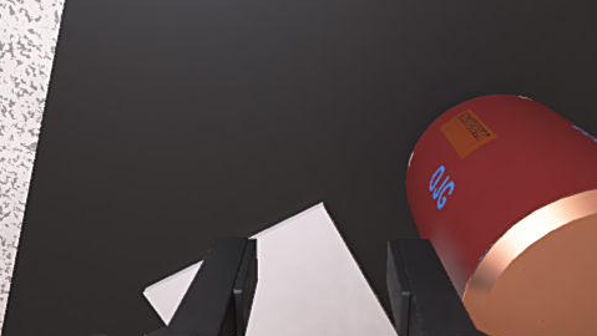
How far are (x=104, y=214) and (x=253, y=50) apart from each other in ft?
0.333

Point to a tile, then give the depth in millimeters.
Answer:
(303, 316), 268 millimeters

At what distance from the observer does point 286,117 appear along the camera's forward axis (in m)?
0.240

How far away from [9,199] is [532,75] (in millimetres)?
234

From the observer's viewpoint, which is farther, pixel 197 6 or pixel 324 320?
pixel 324 320

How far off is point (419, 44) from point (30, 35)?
157mm

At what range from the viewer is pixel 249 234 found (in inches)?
10.21

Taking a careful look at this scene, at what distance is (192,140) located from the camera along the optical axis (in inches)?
9.65

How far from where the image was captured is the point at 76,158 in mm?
250

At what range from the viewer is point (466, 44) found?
0.227m

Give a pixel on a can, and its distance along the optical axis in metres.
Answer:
(568, 245), 0.135 metres

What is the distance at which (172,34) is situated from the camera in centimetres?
23.0

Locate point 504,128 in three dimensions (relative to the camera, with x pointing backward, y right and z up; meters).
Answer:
(-0.188, 0.069, 0.013)

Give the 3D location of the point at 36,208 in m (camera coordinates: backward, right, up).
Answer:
(-0.259, -0.118, -0.018)

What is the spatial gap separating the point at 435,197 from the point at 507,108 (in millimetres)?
47

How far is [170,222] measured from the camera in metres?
0.259

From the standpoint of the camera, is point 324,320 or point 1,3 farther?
point 324,320

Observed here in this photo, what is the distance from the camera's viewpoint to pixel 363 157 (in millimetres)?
245
